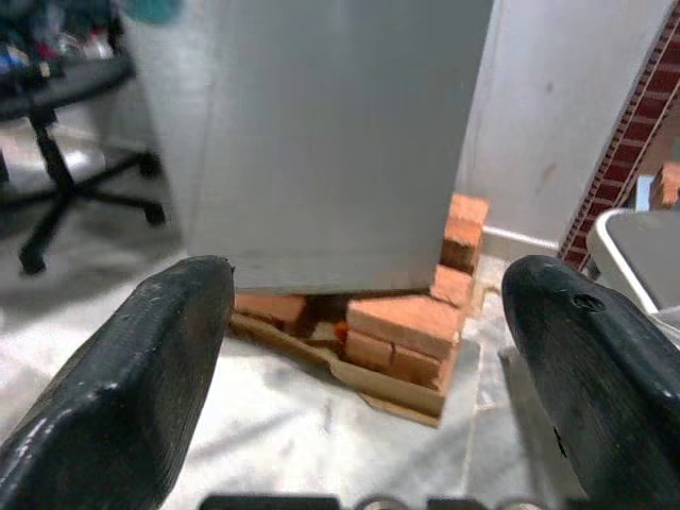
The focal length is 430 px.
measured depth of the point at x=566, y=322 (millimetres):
76
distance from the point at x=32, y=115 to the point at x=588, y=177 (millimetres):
1242
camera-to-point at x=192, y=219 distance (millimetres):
722
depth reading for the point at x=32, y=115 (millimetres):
936
